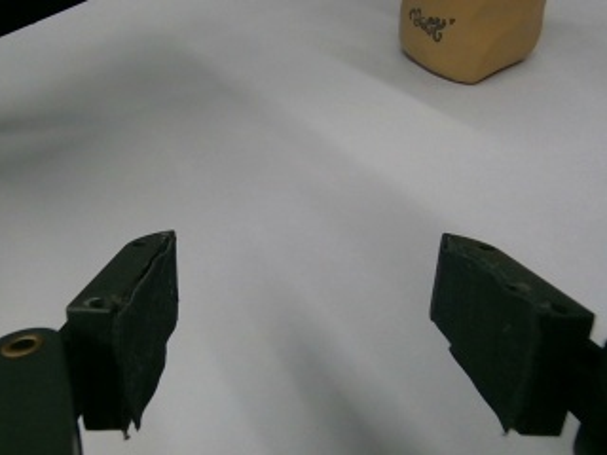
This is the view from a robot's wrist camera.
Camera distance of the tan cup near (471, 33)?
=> 24.0 centimeters
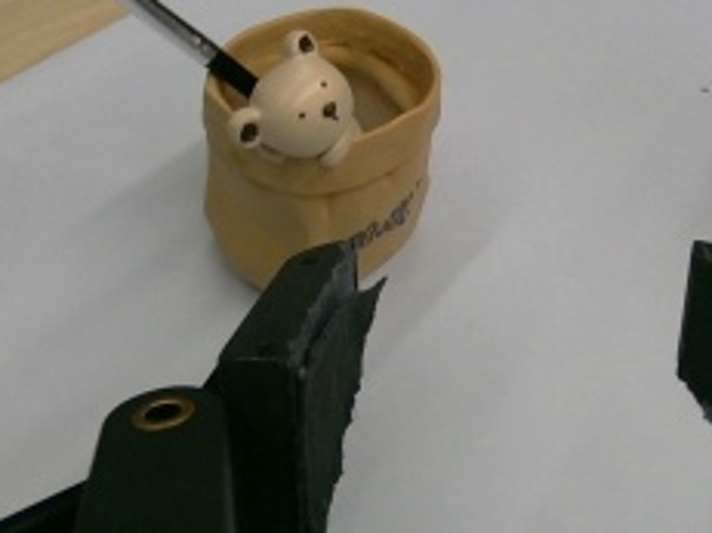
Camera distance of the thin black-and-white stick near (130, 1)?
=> 19.6 centimeters
